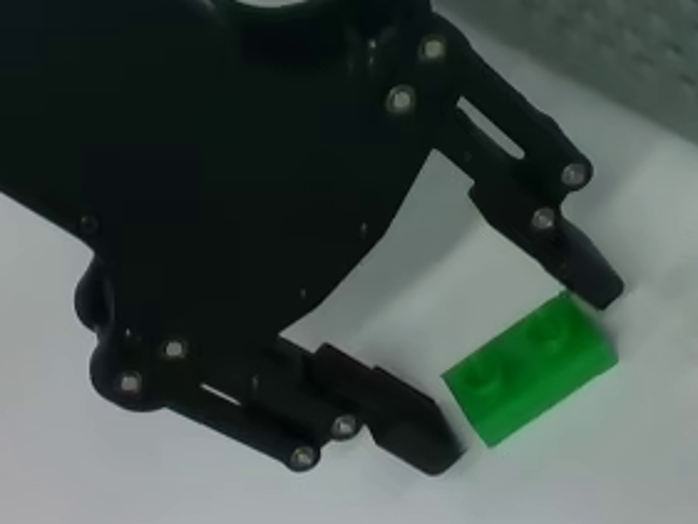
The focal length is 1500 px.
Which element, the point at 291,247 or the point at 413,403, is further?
the point at 413,403

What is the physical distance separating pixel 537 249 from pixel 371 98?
63 mm

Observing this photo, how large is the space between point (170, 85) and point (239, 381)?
0.059 metres

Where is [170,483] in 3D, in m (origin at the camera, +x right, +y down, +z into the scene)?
(-0.039, 0.048, 0.330)

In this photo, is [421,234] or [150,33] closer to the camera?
[150,33]

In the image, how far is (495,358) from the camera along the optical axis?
295mm

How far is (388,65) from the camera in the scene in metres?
0.236

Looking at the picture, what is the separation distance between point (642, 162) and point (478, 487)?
0.253ft

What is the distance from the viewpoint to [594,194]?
317 millimetres

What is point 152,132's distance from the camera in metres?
0.224

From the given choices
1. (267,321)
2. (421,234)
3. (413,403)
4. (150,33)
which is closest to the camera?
(150,33)

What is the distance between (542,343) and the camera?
0.292 meters

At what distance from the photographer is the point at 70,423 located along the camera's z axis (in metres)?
0.352

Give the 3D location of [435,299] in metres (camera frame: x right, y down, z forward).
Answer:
(0.019, 0.008, 0.322)

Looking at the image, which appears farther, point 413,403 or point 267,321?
point 413,403

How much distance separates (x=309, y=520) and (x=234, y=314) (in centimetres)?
7.7

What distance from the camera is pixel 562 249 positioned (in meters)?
0.286

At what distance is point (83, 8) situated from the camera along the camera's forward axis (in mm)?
210

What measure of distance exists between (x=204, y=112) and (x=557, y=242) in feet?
0.285

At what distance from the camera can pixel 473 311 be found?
0.317 meters

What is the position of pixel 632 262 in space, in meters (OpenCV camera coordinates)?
(0.058, 0.000, 0.305)

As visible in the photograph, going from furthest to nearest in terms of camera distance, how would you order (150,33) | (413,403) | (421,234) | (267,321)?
1. (421,234)
2. (413,403)
3. (267,321)
4. (150,33)

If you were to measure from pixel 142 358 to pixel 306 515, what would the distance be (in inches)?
3.07
